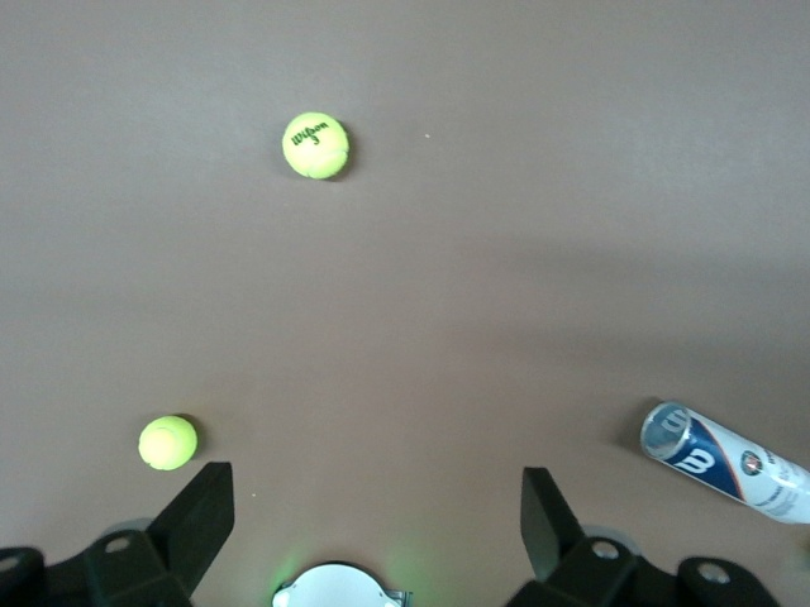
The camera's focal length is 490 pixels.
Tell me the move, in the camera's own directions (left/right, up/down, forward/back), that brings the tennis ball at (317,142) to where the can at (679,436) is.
Right by 41.8 centimeters; down by 32.6 centimeters; forward by 7.6 centimeters.
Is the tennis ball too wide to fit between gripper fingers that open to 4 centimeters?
Yes.
